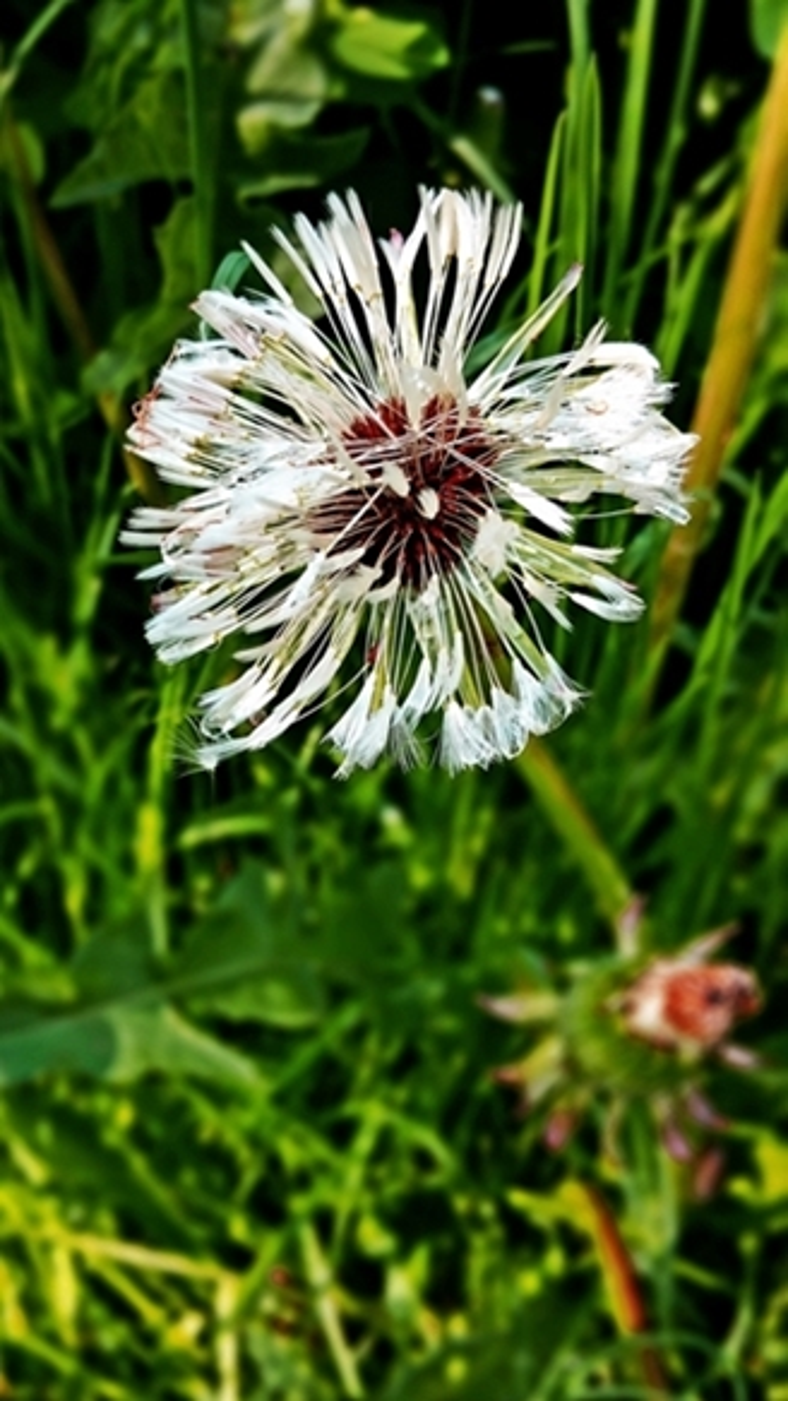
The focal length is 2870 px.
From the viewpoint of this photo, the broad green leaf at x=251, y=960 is 30 centimetres away.
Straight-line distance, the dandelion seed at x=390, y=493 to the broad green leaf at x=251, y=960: 12 centimetres.
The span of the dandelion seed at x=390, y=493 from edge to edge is 4 centimetres.
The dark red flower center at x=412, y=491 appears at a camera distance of 18 centimetres.
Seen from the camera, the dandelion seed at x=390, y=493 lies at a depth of 19 centimetres.
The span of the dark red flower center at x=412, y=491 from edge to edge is 1 centimetre.
